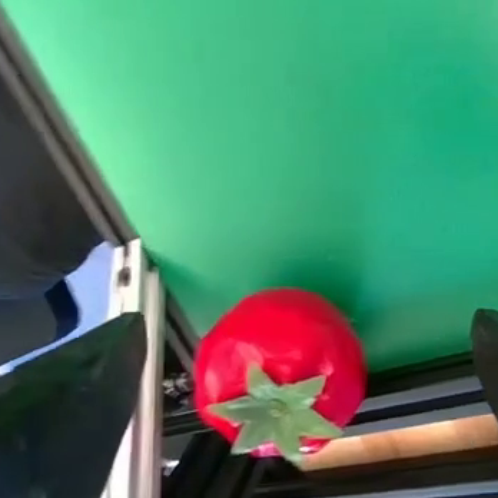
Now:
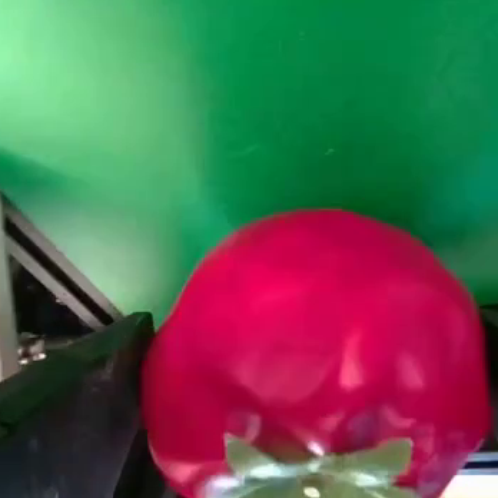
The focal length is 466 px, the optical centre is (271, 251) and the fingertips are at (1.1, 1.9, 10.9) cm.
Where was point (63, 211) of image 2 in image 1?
[196, 299]
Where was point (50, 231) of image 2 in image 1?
[186, 310]
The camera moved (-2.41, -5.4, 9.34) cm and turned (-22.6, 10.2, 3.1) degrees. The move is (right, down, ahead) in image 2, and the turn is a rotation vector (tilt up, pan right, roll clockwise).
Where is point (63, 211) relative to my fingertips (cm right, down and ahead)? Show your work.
Same point in image 1: (196, 299)
Lens distortion: small
Without the rotation = (196, 299) rotated by (22.6, -10.2, -3.1) degrees = (99, 115)
Shift in y = 115 - 211 = -96 px
Pixels from centre = 115 - 251 = -136 px
Depth = (focal length * move down - pixels from centre * move ahead) / shift = (466 * (-5.4) - (-136) * 9.34) / (-96) = (-2516.4 - (-1270.24)) / (-96) = -1246.16 / (-96) = 13.0 cm
Right of the camera = (x - centre x) * depth / focal length = (63 - 271) * 13.0 / 466 = -5.8 cm
Down from the camera = (y - centre y) * depth / focal length = (211 - 251) * 13.0 / 466 = -1.1 cm
Offset = (right, down, depth) - fingertips = (-5.8, -1.1, 13.0) - (1.1, 1.9, 10.9) = (-6.9, -3.0, 2.1) cm
Between the fingers? no
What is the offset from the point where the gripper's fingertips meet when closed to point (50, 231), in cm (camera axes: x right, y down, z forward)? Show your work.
Same point in image 1: (186, 310)
Lens distortion: small
Without the rotation = (186, 310) rotated by (22.6, -10.2, -3.1) degrees = (90, 128)
Shift in y = 128 - 231 = -103 px
Pixels from centre = 128 - 251 = -123 px
Depth = (focal length * move down - pixels from centre * move ahead) / shift = (466 * (-5.4) - (-123) * 9.34) / (-103) = (-2516.4 - (-1148.82)) / (-103) = -1367.58 / (-103) = 13.3 cm
Right of the camera = (x - centre x) * depth / focal length = (50 - 271) * 13.3 / 466 = -6.3 cm
Down from the camera = (y - centre y) * depth / focal length = (231 - 251) * 13.3 / 466 = -0.6 cm
Offset = (right, down, depth) - fingertips = (-6.3, -0.6, 13.3) - (1.1, 1.9, 10.9) = (-7.4, -2.5, 2.4) cm
Between the fingers? no
